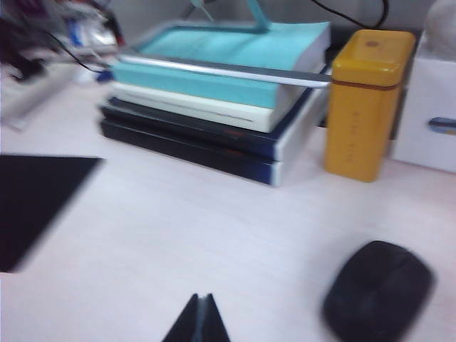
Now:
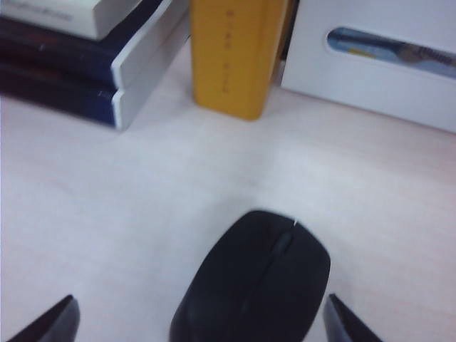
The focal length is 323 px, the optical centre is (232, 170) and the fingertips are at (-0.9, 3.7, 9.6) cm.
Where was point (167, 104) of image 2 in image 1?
[305, 170]
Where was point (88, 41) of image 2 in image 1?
[263, 133]
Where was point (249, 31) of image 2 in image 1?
[368, 123]
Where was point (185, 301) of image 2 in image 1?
[333, 291]
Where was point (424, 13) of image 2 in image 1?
out of view
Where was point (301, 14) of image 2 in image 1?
[406, 110]
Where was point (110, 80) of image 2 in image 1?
[275, 156]
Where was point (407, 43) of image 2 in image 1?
out of view
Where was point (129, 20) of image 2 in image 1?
[285, 120]
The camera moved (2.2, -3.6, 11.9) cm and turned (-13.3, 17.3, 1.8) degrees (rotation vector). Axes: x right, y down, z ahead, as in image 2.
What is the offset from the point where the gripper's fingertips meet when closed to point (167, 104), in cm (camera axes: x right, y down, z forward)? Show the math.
Match in image 1: (305, 170)
Lens distortion: small
Without the rotation = (305, 170) rotated by (13.3, -17.3, -1.8) degrees = (205, 93)
Disparity in x = 205 - 167 = 38 px
Pixels from centre = 205 - 232 = -27 px
Depth = (focal length * move right - pixels from centre * move ahead) / disparity = (323 * 2.2 - (-27) * 11.9) / 38 = (710.6 - (-321.3)) / 38 = 1031.9 / 38 = 27.2 cm
Right of the camera = (x - centre x) * depth / focal length = (167 - 232) * 27.2 / 323 = -5.5 cm
Down from the camera = (y - centre y) * depth / focal length = (104 - 170) * 27.2 / 323 = -5.6 cm
Offset = (right, down, depth) - fingertips = (-5.5, -5.6, 27.2) - (-0.9, 3.7, 9.6) = (-4.6, -9.3, 17.6) cm
Between the fingers? no
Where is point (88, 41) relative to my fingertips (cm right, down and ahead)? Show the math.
Match in image 1: (263, 133)
Lens distortion: small
Without the rotation = (263, 133) rotated by (13.3, -17.3, -1.8) degrees = (160, 52)
Disparity in x = 160 - 88 = 72 px
Pixels from centre = 160 - 232 = -72 px
Depth = (focal length * move right - pixels from centre * move ahead) / disparity = (323 * 2.2 - (-72) * 11.9) / 72 = (710.6 - (-856.8)) / 72 = 1567.4 / 72 = 21.8 cm
Right of the camera ≈ -9.6 cm
Down from the camera ≈ -8.6 cm
Offset = (right, down, depth) - fingertips = (-9.6, -8.6, 21.8) - (-0.9, 3.7, 9.6) = (-8.7, -12.3, 12.2) cm
Between the fingers? no
